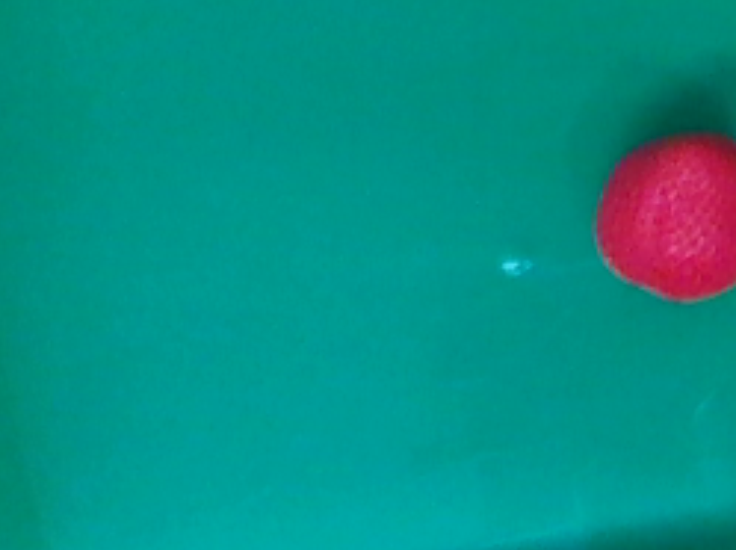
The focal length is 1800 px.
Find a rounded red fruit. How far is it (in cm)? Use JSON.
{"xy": [687, 199], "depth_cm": 51.3}
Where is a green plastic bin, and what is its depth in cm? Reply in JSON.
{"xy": [107, 406], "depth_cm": 57.2}
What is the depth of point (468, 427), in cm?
56.7
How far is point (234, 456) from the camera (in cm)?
57.2
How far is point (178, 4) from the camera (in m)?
0.556
